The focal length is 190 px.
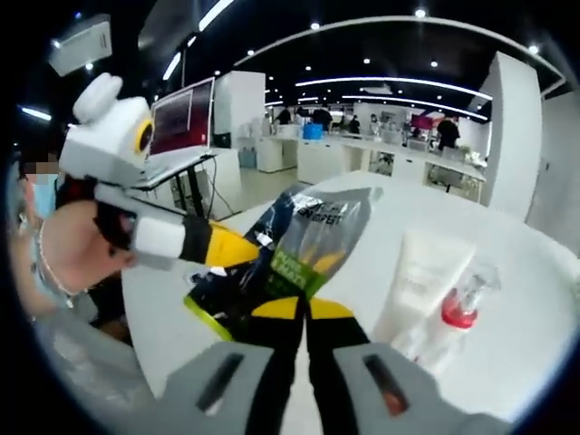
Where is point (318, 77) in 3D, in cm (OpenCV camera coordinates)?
(52.2, -397.7, 452.6)

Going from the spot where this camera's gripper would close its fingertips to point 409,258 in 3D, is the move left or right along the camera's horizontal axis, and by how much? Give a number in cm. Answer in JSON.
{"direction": "right", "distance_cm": 6.8}

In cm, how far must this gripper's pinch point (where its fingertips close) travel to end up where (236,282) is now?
6.4

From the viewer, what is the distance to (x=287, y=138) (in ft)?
10.312

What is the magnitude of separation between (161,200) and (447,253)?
1.916 meters

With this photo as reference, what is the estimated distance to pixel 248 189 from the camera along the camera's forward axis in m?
2.948

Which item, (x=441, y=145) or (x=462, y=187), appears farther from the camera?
(x=441, y=145)

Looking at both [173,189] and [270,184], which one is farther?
[270,184]

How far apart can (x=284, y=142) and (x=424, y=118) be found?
136.31 inches

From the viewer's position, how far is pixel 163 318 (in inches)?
8.45

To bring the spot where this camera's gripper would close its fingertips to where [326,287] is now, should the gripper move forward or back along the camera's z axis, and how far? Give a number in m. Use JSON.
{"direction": "forward", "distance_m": 0.175}

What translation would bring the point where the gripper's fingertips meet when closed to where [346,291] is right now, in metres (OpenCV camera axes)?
(0.066, 0.076, 0.165)

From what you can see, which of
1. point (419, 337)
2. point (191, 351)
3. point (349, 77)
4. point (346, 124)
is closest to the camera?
point (419, 337)

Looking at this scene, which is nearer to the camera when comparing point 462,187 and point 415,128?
point 462,187

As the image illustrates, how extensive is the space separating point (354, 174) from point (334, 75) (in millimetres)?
4959

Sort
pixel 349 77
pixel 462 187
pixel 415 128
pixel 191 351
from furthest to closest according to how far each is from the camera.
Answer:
pixel 349 77, pixel 415 128, pixel 462 187, pixel 191 351

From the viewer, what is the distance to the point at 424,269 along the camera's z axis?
0.113 m

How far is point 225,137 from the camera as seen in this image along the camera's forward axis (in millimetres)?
4131

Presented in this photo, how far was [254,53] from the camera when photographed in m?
2.800

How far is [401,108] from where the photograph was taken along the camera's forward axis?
435.7 centimetres

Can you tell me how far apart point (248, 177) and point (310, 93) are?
378.6 cm

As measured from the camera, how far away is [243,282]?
0.462ft

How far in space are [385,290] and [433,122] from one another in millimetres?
4819

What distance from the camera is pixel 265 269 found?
147 millimetres

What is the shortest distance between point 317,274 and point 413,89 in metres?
6.383

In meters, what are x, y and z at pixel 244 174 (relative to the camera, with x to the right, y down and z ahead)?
(-1.174, -0.801, 3.777)

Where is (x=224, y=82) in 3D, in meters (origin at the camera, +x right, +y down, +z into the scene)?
(-1.864, -3.174, 3.556)
